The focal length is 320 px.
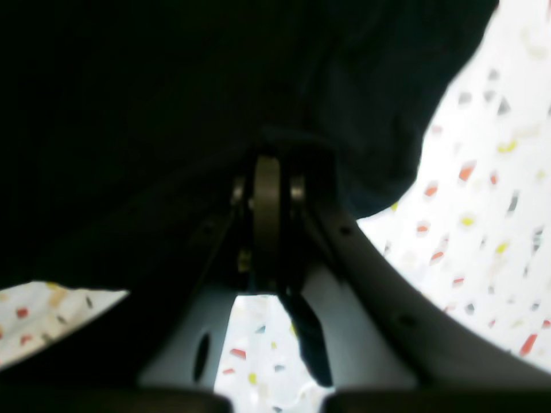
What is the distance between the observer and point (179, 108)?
0.16m

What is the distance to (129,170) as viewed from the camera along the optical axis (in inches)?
6.46

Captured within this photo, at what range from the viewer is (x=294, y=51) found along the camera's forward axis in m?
0.16

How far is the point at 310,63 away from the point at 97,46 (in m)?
0.10

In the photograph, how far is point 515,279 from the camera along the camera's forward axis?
22.4 centimetres

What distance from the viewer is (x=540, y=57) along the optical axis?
7.06 inches

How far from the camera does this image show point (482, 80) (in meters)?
0.18

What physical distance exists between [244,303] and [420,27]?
0.20 meters

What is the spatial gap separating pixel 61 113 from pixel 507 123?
25.1cm

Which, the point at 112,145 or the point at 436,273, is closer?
the point at 112,145

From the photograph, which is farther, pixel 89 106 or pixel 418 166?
pixel 418 166

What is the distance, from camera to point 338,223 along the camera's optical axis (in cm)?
8.5

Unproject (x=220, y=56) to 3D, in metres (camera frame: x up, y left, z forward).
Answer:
(0.074, 0.027, 0.154)

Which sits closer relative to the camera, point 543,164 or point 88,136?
point 88,136

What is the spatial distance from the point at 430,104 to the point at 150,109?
15.0 cm

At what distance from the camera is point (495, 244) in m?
0.21

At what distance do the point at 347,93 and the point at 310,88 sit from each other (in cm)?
1.9

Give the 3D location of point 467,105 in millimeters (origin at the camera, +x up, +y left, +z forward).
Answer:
(60, -114, 186)

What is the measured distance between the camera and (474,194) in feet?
0.67

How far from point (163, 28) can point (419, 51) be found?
0.13m

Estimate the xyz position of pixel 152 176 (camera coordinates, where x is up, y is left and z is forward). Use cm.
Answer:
(1.6, 6.4, 16.5)
